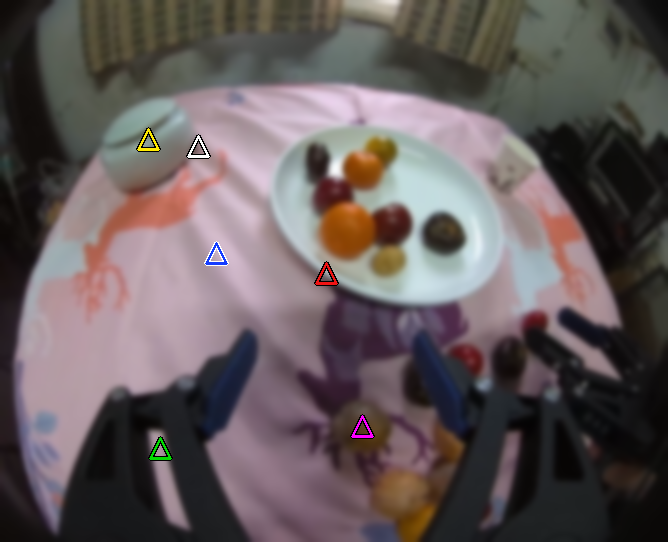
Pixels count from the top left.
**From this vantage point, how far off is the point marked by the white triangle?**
29.3 centimeters

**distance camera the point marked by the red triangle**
19.0 centimeters

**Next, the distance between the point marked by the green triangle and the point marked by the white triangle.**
35.5 centimeters

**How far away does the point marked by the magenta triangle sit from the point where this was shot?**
14.4 centimeters

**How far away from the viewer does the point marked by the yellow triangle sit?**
21.1 centimeters

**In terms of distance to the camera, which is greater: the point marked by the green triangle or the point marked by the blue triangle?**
the point marked by the blue triangle

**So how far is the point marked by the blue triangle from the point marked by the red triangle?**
10.8 centimeters

